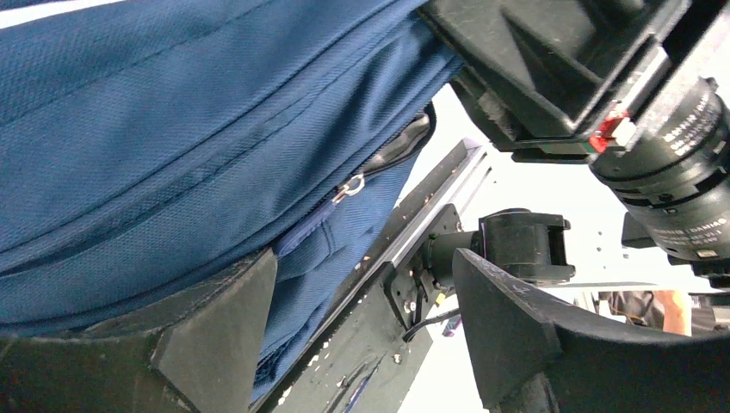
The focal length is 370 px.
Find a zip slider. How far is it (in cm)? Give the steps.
Location: (353, 185)
Edges: (333, 203), (364, 177)
Apparent size = √((364 − 333)² + (203 − 177)²) = 40 px
Real size ≈ 1.7 cm
Depth = focal length × real size / apparent size = 370 × 1.7 / 40 = 15.7 cm
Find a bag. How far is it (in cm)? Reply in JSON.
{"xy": [196, 112], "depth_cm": 10.9}
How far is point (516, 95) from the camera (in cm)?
14.4
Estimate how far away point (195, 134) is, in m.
0.11
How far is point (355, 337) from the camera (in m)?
0.34
